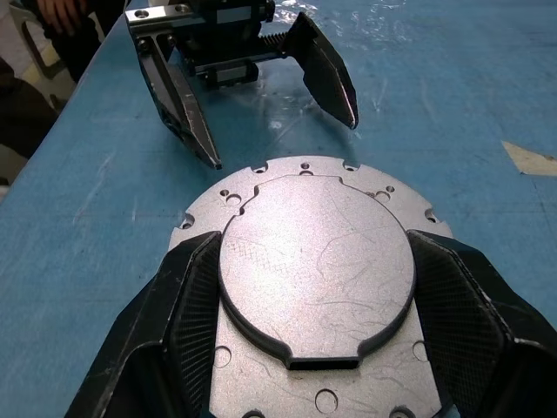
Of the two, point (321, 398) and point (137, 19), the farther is point (137, 19).
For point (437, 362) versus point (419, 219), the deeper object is point (419, 219).
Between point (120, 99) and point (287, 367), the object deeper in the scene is point (120, 99).
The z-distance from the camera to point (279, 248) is 9.3 centimeters.
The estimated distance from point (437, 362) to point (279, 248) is 4.6 centimeters.
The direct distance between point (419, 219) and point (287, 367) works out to 6.0 centimeters.
